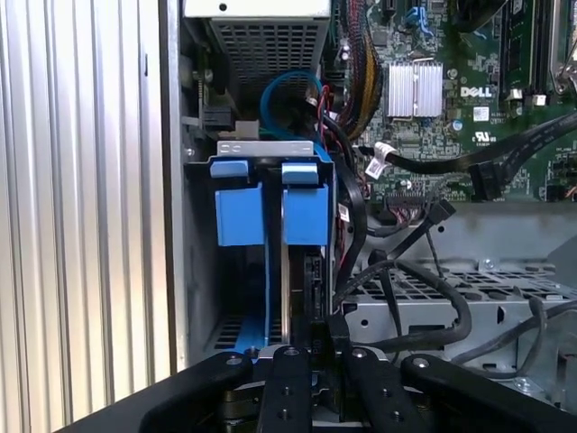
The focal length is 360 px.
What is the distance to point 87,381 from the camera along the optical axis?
1.083 ft

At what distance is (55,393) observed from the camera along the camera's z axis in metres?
0.329

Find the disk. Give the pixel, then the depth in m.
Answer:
[305, 211], 0.165 m

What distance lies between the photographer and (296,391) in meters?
0.089

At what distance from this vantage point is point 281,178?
171 millimetres

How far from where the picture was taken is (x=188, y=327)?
0.533 feet

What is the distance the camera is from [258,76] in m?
0.220

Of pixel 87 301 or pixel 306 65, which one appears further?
pixel 87 301

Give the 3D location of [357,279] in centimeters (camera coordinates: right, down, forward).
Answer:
(4.6, 4.0, 24.0)

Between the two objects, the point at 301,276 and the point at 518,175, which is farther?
the point at 518,175

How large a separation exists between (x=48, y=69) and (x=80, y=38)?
40 millimetres

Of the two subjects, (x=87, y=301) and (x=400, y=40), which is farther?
(x=87, y=301)

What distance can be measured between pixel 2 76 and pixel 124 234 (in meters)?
0.172

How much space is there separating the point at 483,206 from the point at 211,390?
0.975 ft

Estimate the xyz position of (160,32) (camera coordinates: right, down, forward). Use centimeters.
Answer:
(-5.3, -7.7, 14.4)

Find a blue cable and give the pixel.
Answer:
(284,85)

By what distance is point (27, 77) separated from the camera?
12.10 inches

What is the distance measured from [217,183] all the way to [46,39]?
0.266 metres

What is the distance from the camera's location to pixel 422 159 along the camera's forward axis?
0.980 feet
